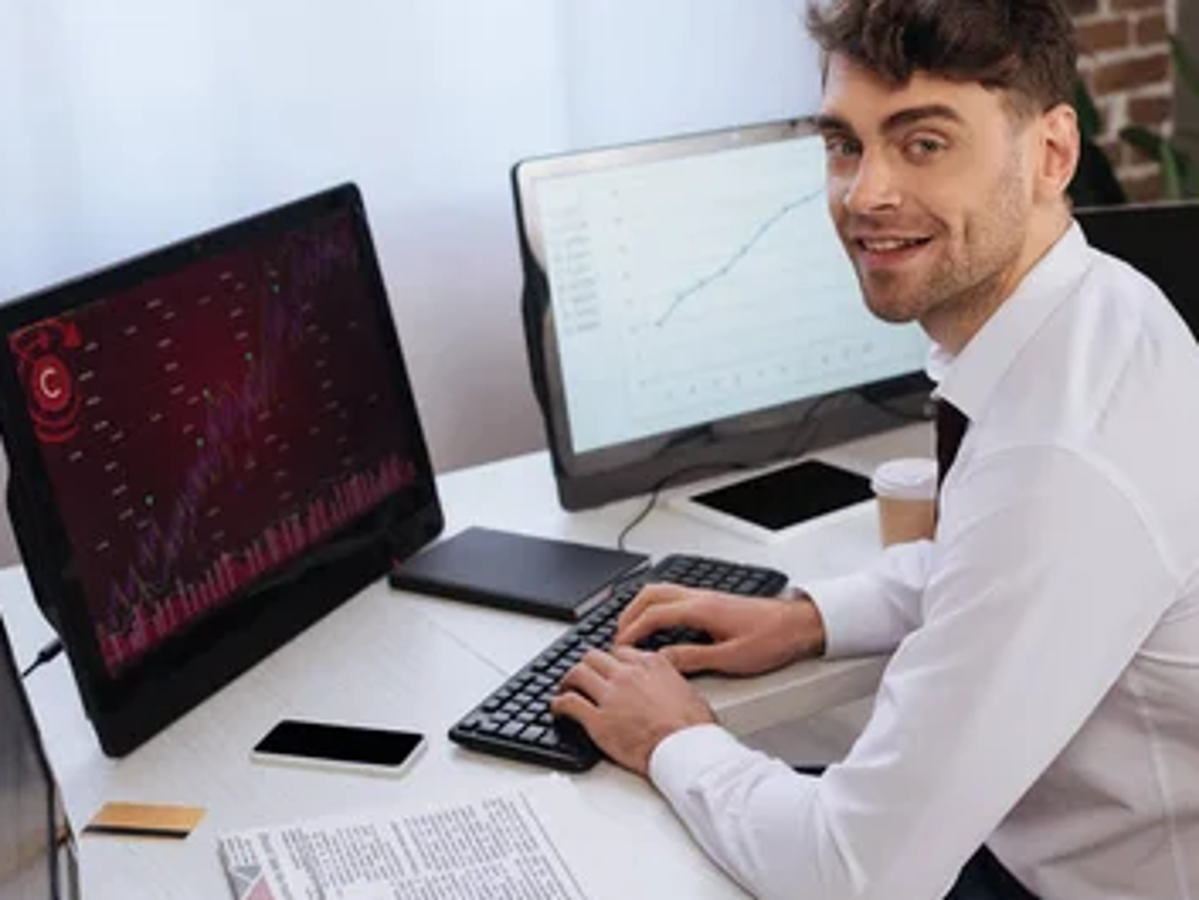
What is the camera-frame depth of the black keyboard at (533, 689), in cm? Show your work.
Edges: (451, 740), (786, 578)
Actual span across the view ~ 33.6 cm
Span in the image = sqrt((786 - 451)**2 + (740 - 578)**2) = 372 px
Focal length ~ 1870 px
Distance = focal length * actual span / span in the image = 1870 * 33.6 / 372 = 168.9 cm
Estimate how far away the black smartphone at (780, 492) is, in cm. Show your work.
Edges: (718, 517), (866, 474)
Actual span across the view ~ 18.6 cm
Span in the image = sqrt((866 - 718)**2 + (517 - 474)**2) = 154 px
Distance = focal length * actual span / span in the image = 1870 * 18.6 / 154 = 225.9 cm
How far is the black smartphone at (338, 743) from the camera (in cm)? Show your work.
Edges: (259, 739), (416, 754)
Actual span across the view ~ 13.8 cm
Span in the image = sqrt((416 - 259)**2 + (754 - 739)**2) = 158 px
Distance = focal length * actual span / span in the image = 1870 * 13.8 / 158 = 163.3 cm
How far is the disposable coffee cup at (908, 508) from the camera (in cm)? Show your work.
Edges: (904, 458), (904, 544)
Actual span across the view ~ 9.3 cm
Span in the image = 544 - 458 = 86 px
Distance = focal length * actual span / span in the image = 1870 * 9.3 / 86 = 202.2 cm
